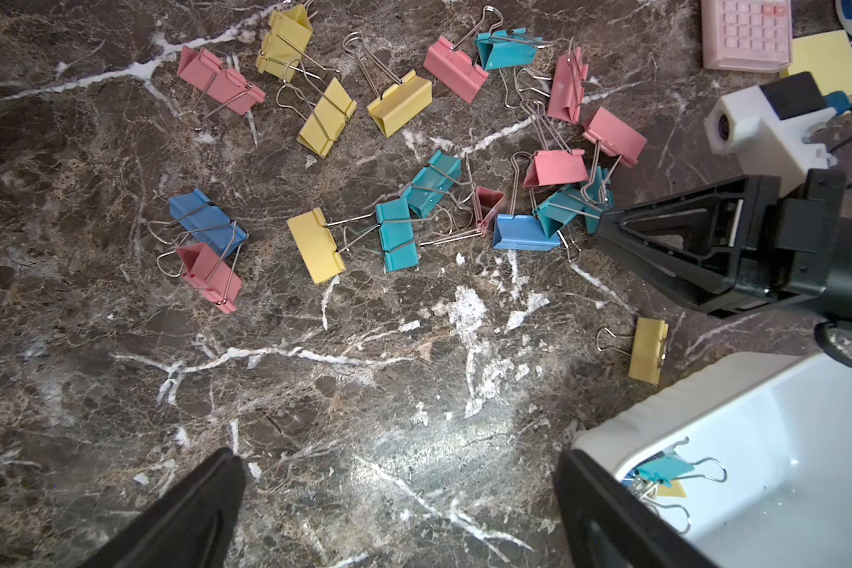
Of the two objects the teal binder clip located at x=437, y=176 and the blue binder clip located at x=506, y=49, the farther one from the fingertips is the blue binder clip.
To line up with the pink clip located at x=622, y=141, the gripper should sidestep right.
The pink clip located at x=622, y=141 is the target; the vertical direction the blue binder clip located at x=506, y=49 needs to travel in the image is down.
